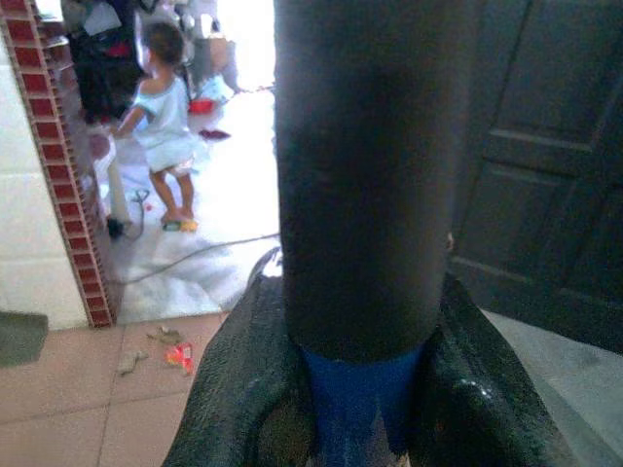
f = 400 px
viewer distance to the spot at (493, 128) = 40 in
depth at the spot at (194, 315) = 45 in
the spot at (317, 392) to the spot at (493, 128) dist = 43 in
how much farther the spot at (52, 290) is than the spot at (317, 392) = 37 in
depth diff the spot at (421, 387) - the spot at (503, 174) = -38 in
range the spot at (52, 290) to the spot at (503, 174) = 47 in
